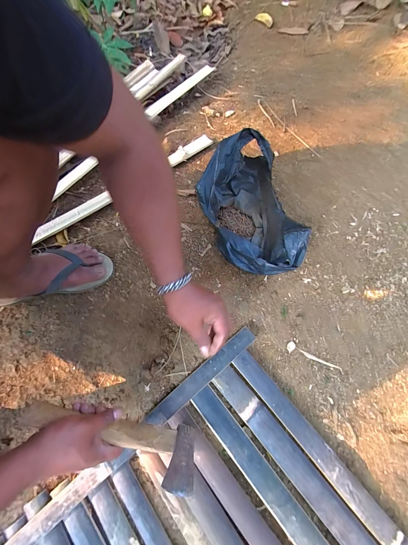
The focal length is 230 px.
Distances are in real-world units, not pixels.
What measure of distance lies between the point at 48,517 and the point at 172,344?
0.321 m

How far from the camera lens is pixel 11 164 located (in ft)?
0.749

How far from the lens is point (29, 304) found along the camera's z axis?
500mm

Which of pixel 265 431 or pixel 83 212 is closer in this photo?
pixel 265 431

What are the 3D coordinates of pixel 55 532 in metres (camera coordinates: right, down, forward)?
(-0.243, 0.423, 0.368)

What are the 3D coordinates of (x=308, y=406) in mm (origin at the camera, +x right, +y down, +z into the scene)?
(203, 261, 440)

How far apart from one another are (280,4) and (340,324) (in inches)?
57.42

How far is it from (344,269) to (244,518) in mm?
510

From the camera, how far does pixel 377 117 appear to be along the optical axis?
26.69 inches

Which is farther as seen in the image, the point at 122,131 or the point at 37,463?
the point at 37,463

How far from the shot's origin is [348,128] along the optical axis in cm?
65.5

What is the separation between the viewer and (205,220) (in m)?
0.560

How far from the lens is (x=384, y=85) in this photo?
29.08 inches

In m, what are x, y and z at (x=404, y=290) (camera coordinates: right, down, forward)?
(0.452, 0.041, 0.509)

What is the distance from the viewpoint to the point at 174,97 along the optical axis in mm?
752

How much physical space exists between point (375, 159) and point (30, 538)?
1.072 metres

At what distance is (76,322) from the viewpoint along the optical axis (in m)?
0.484

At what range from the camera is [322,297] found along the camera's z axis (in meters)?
0.509

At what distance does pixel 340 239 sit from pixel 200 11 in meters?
1.207

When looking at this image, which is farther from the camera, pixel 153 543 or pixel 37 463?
pixel 153 543

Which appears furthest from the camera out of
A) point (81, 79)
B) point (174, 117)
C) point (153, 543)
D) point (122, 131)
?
point (174, 117)

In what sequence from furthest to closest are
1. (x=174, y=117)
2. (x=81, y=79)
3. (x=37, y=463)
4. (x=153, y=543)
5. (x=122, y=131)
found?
(x=174, y=117) → (x=153, y=543) → (x=37, y=463) → (x=122, y=131) → (x=81, y=79)

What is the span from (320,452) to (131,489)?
13.15 inches
